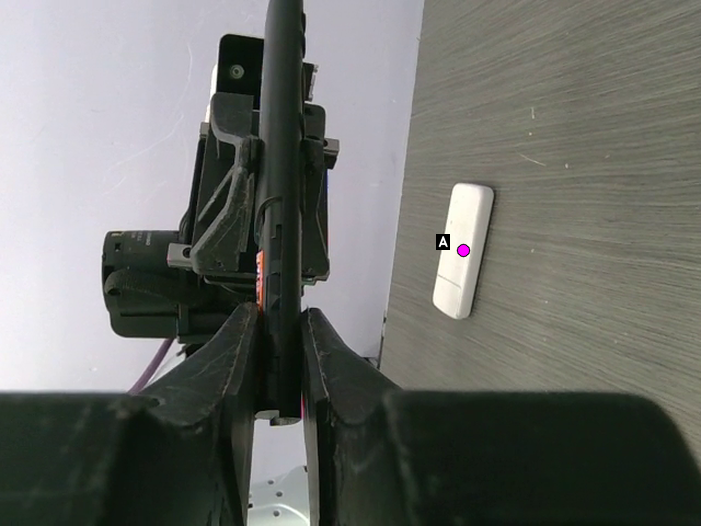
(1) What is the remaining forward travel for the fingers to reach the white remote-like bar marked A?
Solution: 22.8 centimeters
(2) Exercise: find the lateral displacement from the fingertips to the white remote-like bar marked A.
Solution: right: 17.5 centimeters
